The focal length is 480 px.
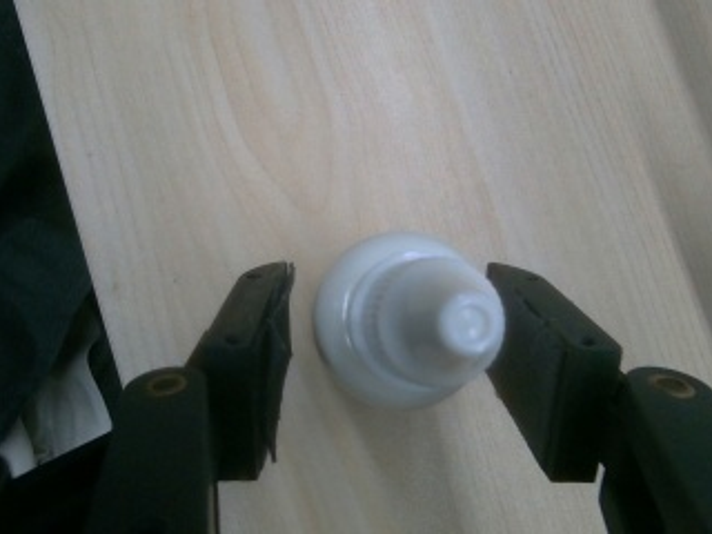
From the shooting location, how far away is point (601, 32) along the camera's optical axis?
14.2cm

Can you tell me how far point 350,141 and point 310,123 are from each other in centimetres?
1.2

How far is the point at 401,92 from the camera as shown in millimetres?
136

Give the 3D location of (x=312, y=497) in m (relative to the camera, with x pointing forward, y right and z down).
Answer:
(0.125, -0.011, 0.060)

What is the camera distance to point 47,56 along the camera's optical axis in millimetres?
128

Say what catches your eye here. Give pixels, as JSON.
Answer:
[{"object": "small white bottle", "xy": [410, 319]}]

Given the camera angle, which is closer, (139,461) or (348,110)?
(139,461)

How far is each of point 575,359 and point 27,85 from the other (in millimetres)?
198

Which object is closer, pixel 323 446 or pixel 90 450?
pixel 90 450

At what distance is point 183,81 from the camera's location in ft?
0.430

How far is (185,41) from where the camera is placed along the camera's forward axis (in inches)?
5.19

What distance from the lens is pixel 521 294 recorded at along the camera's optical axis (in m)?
0.086

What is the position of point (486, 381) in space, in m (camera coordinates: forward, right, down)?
(0.131, 0.035, 0.031)

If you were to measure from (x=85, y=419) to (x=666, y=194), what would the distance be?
22.8 cm

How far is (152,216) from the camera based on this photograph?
12.8 centimetres

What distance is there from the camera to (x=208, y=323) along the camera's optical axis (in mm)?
127

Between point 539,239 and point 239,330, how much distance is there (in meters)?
0.093

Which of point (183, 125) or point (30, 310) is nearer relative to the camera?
point (183, 125)
